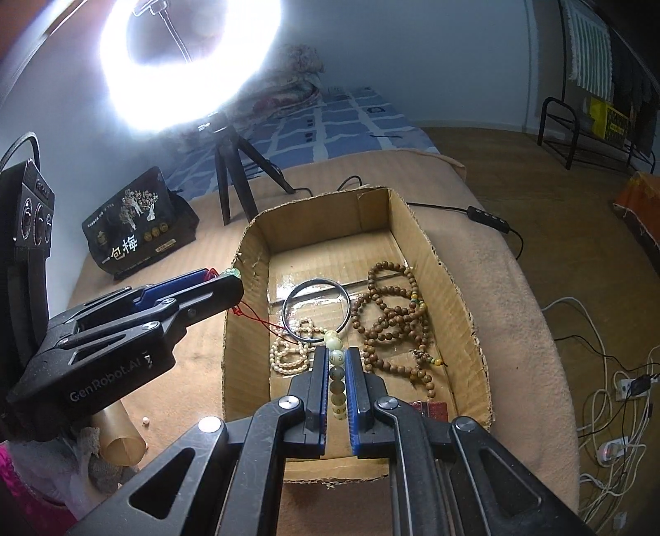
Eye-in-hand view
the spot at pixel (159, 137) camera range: 81 centimeters
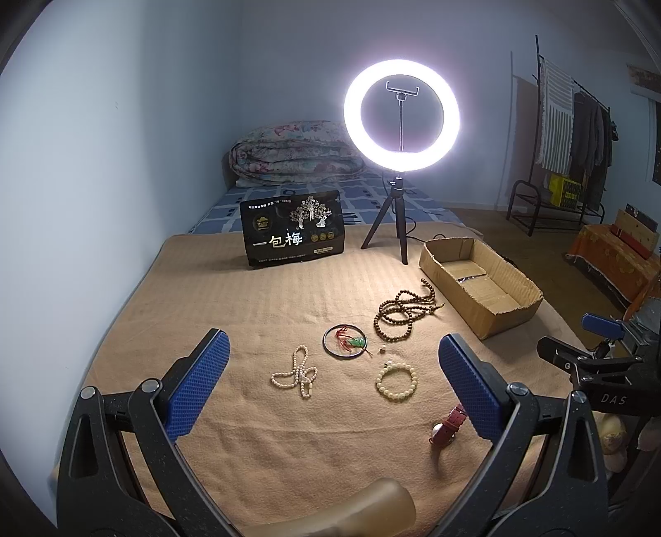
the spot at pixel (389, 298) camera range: 48 centimeters
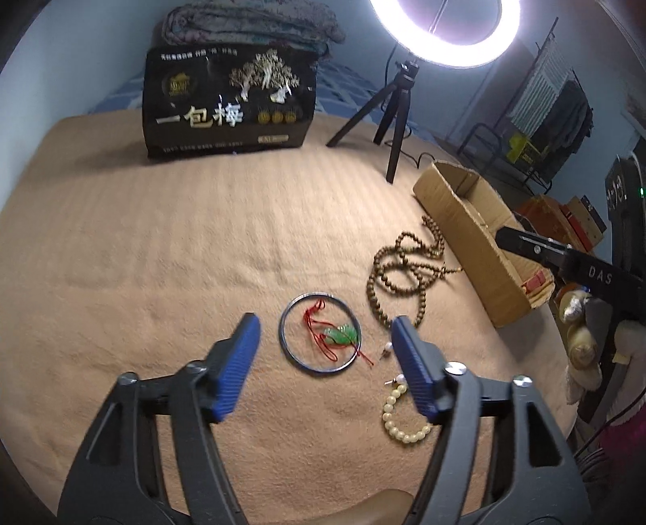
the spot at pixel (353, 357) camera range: 19 centimeters
